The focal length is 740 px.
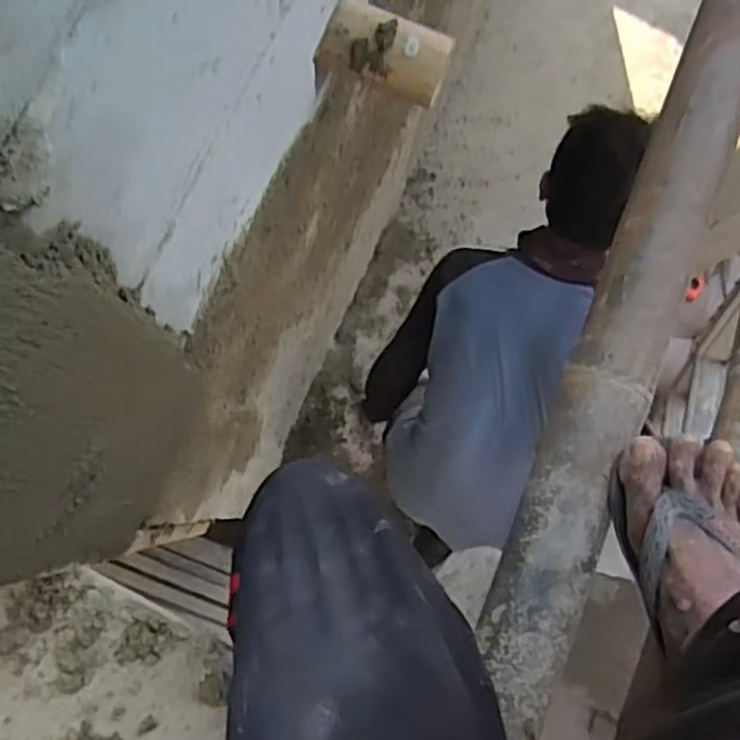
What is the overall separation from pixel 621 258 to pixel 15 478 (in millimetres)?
488

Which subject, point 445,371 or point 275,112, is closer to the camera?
point 275,112

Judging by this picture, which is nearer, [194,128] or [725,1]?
[194,128]

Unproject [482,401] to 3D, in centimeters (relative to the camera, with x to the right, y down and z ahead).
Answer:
(19.3, 5.5, 126.5)

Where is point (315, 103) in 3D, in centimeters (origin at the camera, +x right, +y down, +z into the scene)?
(-5.2, -25.5, 71.4)

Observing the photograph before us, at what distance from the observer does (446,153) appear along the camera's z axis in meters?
2.401

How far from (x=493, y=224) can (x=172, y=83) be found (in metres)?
2.116

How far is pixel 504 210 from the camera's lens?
7.960 feet

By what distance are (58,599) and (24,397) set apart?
244 mm

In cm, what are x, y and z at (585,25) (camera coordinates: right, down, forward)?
(69.7, -111.5, 243.6)

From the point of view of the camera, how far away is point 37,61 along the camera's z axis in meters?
0.271

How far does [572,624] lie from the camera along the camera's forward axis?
55.8 centimetres

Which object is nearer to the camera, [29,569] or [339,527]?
[29,569]

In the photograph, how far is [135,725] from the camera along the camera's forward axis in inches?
19.82

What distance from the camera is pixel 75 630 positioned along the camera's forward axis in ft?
1.678

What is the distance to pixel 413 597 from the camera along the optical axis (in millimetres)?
429

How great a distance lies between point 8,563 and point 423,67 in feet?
1.730

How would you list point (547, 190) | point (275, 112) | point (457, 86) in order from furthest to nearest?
point (457, 86)
point (547, 190)
point (275, 112)

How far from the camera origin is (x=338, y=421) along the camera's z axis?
235.1cm

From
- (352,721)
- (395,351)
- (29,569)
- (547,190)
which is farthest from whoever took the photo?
(395,351)

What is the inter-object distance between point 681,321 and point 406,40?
195.2cm

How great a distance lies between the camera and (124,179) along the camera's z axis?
0.386 m

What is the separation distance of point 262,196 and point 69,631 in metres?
0.390
